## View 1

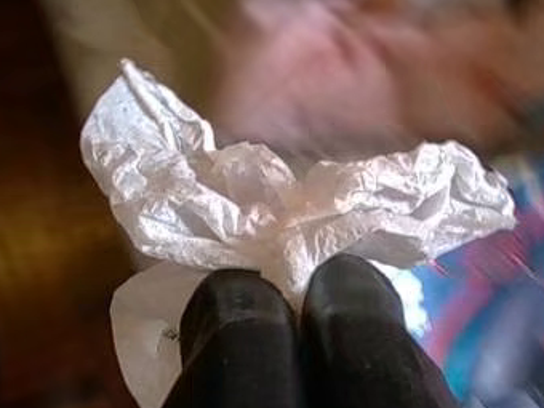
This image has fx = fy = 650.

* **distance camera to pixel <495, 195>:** 10.9 centimetres
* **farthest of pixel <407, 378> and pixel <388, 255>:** pixel <388, 255>
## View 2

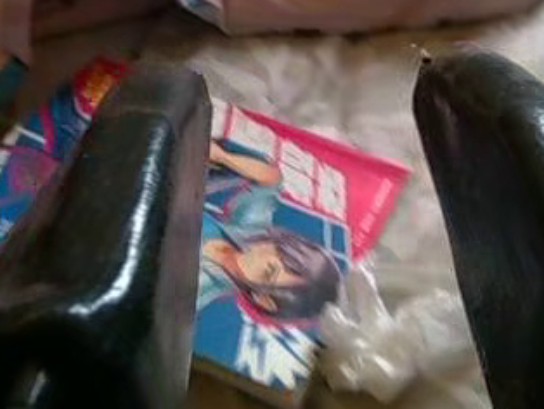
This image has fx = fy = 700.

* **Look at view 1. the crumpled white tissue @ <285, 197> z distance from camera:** 10.2 centimetres
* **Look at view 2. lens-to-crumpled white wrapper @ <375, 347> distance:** 31.0 centimetres
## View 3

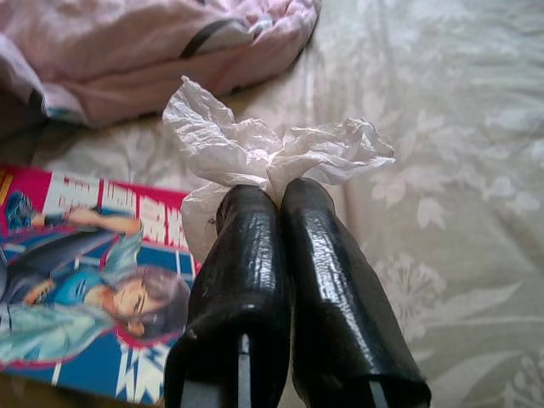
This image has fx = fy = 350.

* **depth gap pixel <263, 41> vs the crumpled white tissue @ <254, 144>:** 23.9 centimetres
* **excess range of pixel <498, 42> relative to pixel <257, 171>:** 33.1 centimetres
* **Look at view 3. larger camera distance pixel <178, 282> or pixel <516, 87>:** pixel <516, 87>
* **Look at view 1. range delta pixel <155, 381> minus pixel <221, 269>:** 2.6 centimetres
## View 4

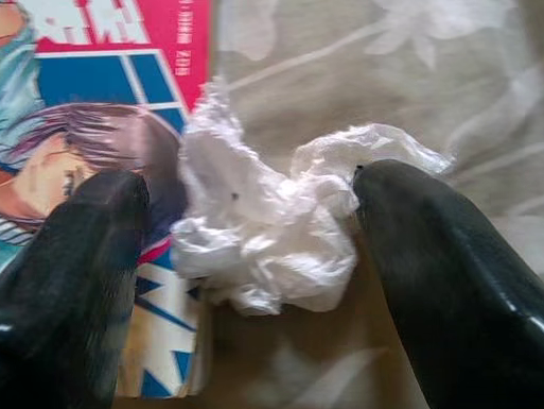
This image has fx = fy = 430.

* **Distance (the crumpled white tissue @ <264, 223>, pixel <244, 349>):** 3.2 centimetres
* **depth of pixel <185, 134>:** 10.3 centimetres
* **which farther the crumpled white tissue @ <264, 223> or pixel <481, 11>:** pixel <481, 11>
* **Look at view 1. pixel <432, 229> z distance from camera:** 10.3 centimetres
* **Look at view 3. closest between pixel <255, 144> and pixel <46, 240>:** pixel <255, 144>
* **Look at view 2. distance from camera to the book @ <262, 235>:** 35.3 centimetres
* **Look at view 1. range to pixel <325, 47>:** 24.8 centimetres
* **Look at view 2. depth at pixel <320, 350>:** 31.1 centimetres
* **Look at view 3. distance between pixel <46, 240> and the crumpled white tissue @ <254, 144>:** 21.6 centimetres
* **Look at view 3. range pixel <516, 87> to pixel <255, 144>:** 39.5 centimetres
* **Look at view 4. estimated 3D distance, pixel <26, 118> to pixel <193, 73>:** 4.7 centimetres
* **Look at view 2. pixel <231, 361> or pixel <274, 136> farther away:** pixel <274, 136>
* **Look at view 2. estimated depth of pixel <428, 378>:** 31.3 centimetres
